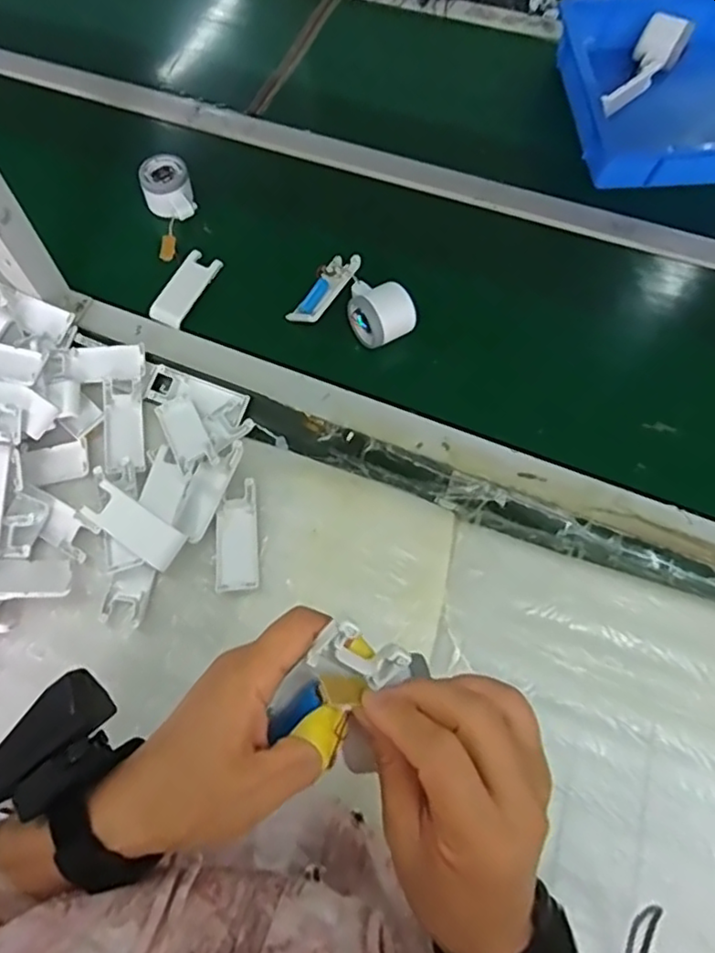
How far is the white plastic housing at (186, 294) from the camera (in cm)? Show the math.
Edge pixels: (200, 252), (153, 320)
Physical span ≈ 9.6 cm
Span in pixels = √((200 - 153)² + (320 - 252)²) = 83 px
Focal length ≈ 620 px
Distance = focal length · physical span / span in pixels = 620 · 9.6 / 83 = 71.7 cm
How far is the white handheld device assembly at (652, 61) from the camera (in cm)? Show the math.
Edge pixels: (670, 14), (606, 118)
Physical span ≈ 15.9 cm
Span in pixels = √((670 - 606)² + (118 - 14)²) = 122 px
Distance = focal length · physical span / span in pixels = 620 · 15.9 / 122 = 80.8 cm
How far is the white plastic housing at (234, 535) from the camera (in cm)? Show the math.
Edge pixels: (244, 480), (244, 592)
Physical span ≈ 10.4 cm
Span in pixels = 592 - 480 = 112 px
Distance = focal length · physical span / span in pixels = 620 · 10.4 / 112 = 57.6 cm
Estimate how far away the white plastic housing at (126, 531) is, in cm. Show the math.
Edge pixels: (83, 507), (168, 568)
Physical span ≈ 9.7 cm
Span in pixels = √((168 - 83)² + (568 - 507)²) = 105 px
Distance = focal length · physical span / span in pixels = 620 · 9.7 / 105 = 57.3 cm
